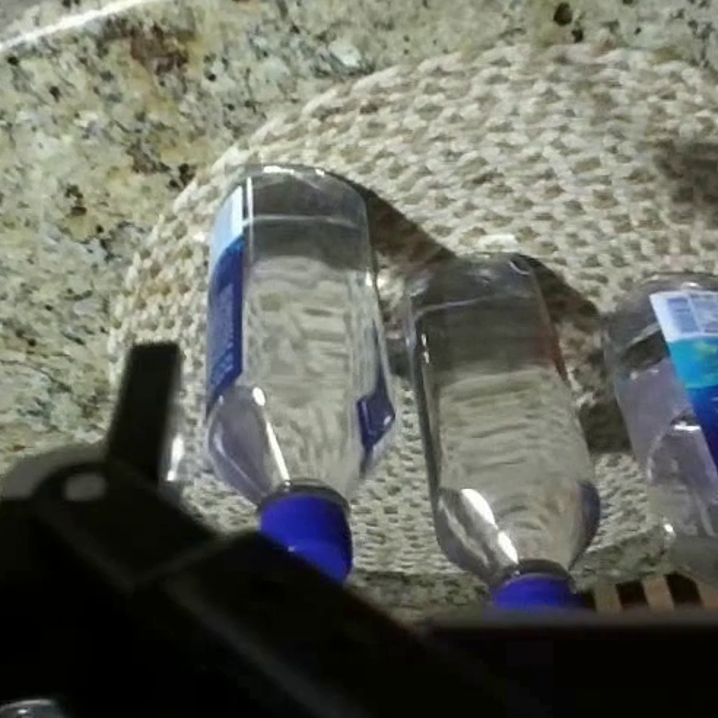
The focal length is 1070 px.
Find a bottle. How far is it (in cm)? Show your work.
Pixel: (502, 434)
Endpoints: (425, 444), (579, 422)
Span in the image = √((579 - 425)² + (444 - 422)²) = 156 px
Physical span ≈ 6.5 cm
Distance from the camera = focal length · physical span / span in the image = 1070 · 6.5 / 156 = 44.6 cm
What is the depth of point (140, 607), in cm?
9.5
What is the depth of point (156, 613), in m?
0.092
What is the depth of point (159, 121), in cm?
44.8
